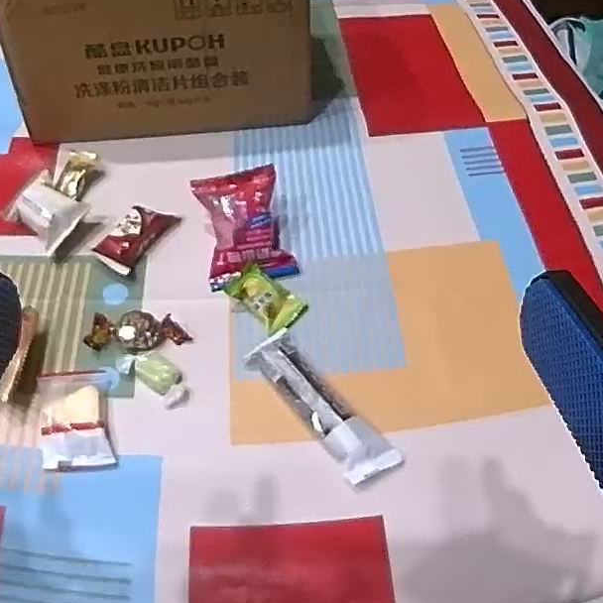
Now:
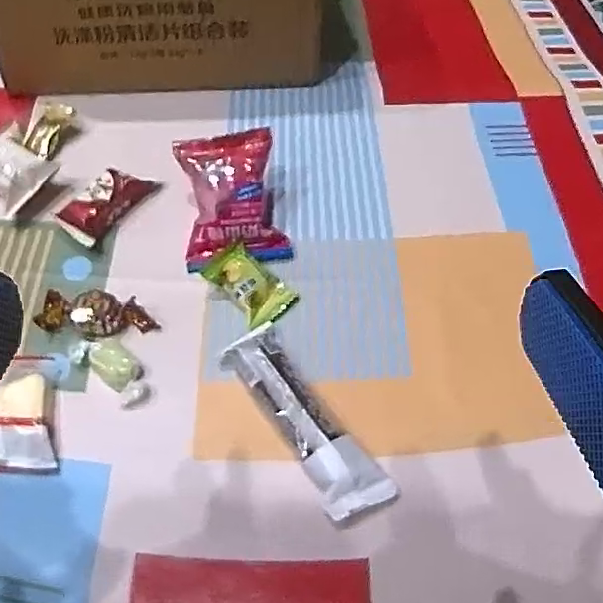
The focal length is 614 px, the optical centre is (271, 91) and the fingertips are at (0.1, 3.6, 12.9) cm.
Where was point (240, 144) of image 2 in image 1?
[249, 180]
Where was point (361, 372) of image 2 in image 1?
[365, 364]
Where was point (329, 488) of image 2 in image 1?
[345, 459]
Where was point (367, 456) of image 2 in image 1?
[375, 432]
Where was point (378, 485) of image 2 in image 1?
[386, 454]
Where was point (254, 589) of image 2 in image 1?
[290, 547]
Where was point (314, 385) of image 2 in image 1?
[327, 377]
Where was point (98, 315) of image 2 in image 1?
[140, 332]
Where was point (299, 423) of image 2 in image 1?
[316, 408]
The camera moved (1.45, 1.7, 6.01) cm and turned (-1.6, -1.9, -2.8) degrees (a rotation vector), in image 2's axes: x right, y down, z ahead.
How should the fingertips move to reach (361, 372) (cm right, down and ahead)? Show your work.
In image 1: (365, 364)
Lens distortion: too large to triangulate
Depth by eye ~ 27.4 cm
Right of the camera ~ 4.4 cm
Down from the camera ~ 13.7 cm
Offset = (right, down, depth) - fingertips = (4.4, 13.7, 27.4) - (0.1, 3.6, 12.9) = (4.3, 10.1, 14.5) cm
Would closing now pinch that exact spot? no
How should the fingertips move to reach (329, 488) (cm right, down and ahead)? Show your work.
In image 1: (345, 459)
Lens distortion: noticeable, but triangulation still works here
Without the rotation = (345, 459) rotated by (1.6, 1.9, 2.8) degrees = (347, 441)
Shift in y = 441 - 488 = -47 px
Pixels from centre = 441 - 91 = 350 px
Depth = (focal length * move down - pixels from centre * move ahead) / shift = (614 * 1.7 - 350 * 6.01) / (-47) = (1043.8 - 2103.5) / (-47) = -1059.7 / (-47) = 22.5 cm
Right of the camera ~ 2.5 cm
Down from the camera ~ 17.2 cm
Offset = (right, down, depth) - fingertips = (2.5, 17.2, 22.5) - (0.1, 3.6, 12.9) = (2.4, 13.6, 9.6) cm
Would closing now pinch that exact spot? no
